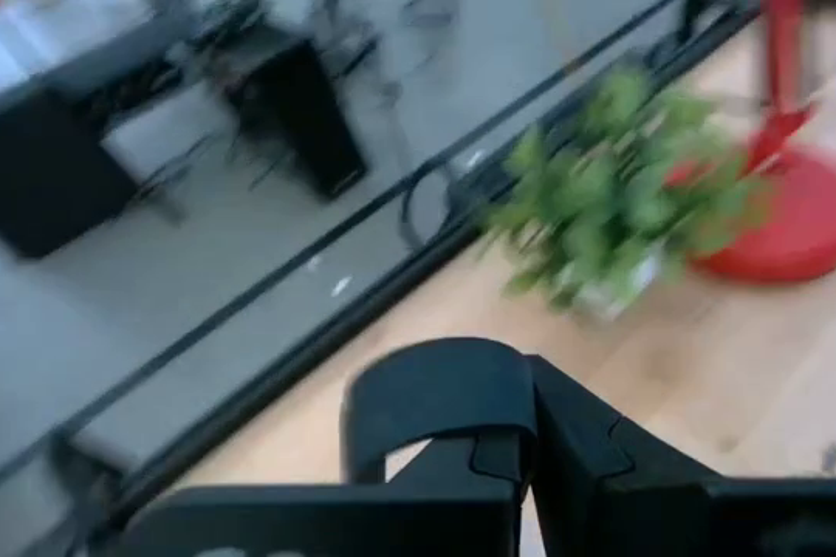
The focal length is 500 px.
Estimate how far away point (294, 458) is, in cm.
35.4
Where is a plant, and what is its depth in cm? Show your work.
Pixel: (643, 191)
Edge pixels: (519, 262), (714, 127)
Span in pixels = √((714 - 519)² + (262 - 127)²) = 237 px
True span ≈ 13.0 cm
Distance = focal length × true span / span in pixels = 500 × 13.0 / 237 = 27.4 cm
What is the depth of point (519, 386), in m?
0.086
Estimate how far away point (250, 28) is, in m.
1.667
